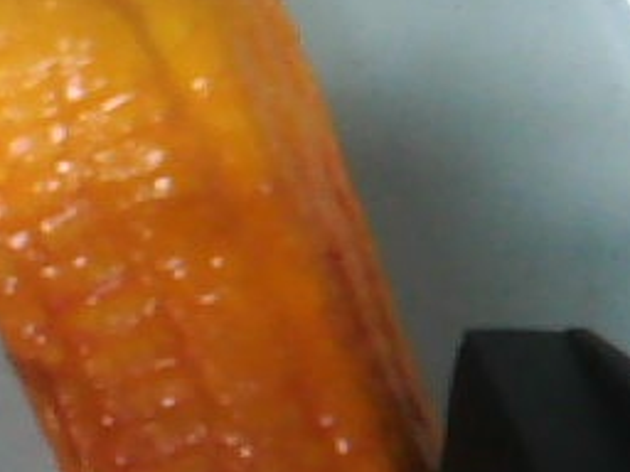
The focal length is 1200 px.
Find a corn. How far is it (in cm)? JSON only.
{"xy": [180, 404], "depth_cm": 11.6}
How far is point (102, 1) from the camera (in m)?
0.115
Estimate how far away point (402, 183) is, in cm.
15.7
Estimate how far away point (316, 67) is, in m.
0.156
